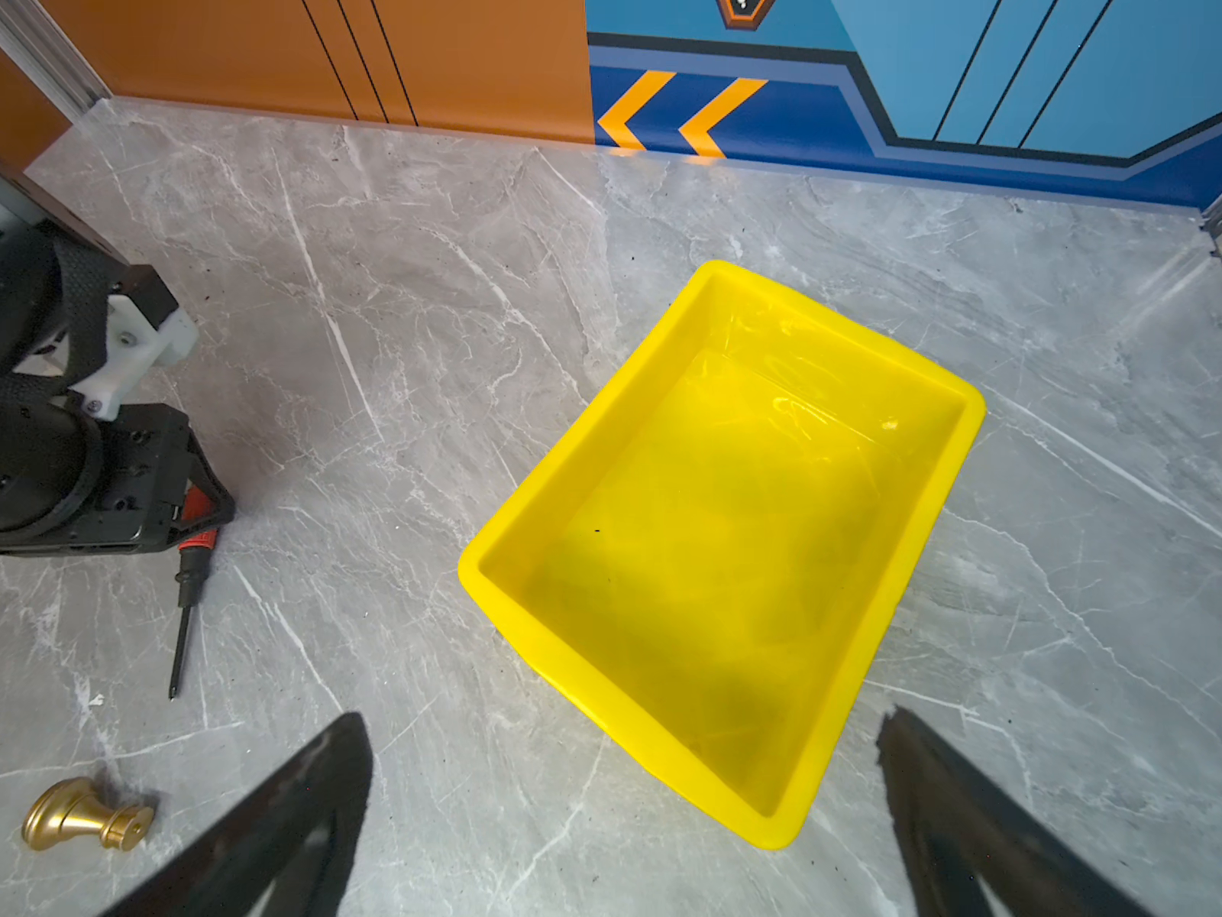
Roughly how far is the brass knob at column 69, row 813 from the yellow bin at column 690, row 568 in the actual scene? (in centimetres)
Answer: approx. 33.7 centimetres
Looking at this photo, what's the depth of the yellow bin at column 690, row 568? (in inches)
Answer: approx. 12.4 inches
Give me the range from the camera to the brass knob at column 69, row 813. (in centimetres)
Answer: approx. 25.5 centimetres
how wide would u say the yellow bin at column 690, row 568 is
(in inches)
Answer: approx. 7.0 inches
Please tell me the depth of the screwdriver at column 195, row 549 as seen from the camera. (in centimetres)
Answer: approx. 32.2 centimetres
